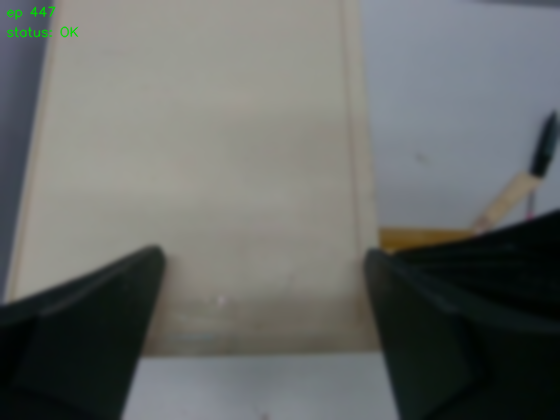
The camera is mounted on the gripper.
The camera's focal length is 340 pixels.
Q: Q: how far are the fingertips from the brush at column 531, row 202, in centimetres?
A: 43.5 cm
